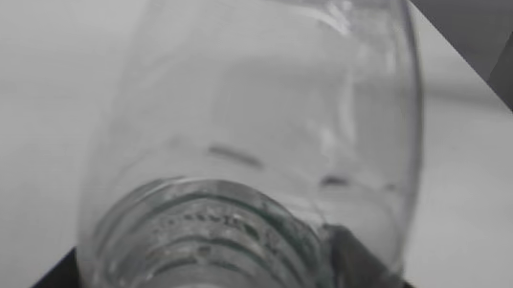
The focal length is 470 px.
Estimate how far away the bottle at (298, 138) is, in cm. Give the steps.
Real size ≈ 20.9 cm
Endpoints: (97, 138), (421, 138)
Size in pixels = 421 − 97 = 324 px
Distance = focal length × real size ÷ size in pixels = 470 × 20.9 ÷ 324 = 30.3 cm
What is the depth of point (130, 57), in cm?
35.0
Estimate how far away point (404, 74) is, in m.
0.394
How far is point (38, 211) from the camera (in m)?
0.213
